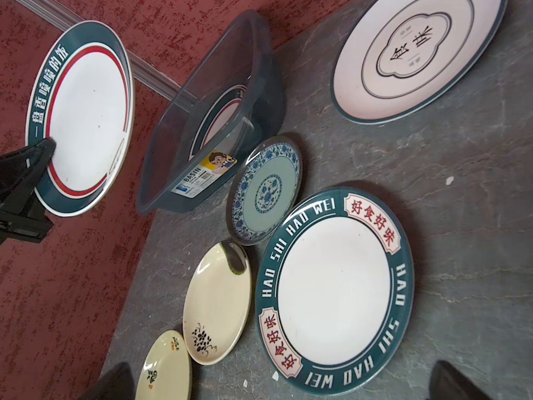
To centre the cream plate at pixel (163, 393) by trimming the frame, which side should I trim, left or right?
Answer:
Right
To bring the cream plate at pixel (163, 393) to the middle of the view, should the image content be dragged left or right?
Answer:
Right
